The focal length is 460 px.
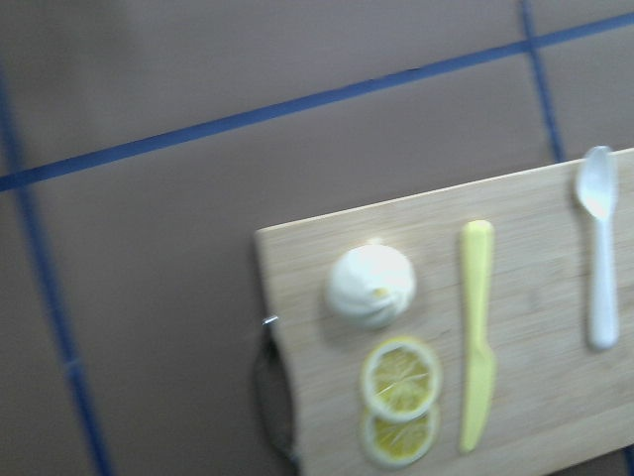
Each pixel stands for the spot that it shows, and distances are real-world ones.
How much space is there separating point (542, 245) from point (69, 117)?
1.197 ft

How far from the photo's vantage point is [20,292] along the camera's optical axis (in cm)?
31.4

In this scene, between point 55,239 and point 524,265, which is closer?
point 55,239

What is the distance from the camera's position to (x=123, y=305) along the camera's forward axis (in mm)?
325

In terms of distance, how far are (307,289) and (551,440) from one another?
0.228 meters

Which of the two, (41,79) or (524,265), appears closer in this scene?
(41,79)

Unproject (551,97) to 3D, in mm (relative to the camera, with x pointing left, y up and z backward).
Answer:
(-196, 120, -385)

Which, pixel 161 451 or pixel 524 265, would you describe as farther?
pixel 524 265

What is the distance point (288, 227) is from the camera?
333mm

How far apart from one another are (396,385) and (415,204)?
13.5 cm

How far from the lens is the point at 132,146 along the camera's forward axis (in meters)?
0.326

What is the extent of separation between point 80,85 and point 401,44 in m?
0.240

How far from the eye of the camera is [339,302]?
0.327m

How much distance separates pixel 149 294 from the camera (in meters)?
0.328

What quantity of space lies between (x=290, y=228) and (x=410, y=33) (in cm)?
18.4

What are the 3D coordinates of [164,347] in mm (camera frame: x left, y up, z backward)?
(109, -76, -330)

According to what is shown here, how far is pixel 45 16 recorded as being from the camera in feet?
1.040

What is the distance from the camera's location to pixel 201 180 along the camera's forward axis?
0.334 metres

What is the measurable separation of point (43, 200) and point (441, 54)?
0.317 metres

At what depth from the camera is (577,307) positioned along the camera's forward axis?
0.367 m

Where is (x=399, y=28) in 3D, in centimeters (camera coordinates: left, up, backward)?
(-6.5, 16.7, -36.3)
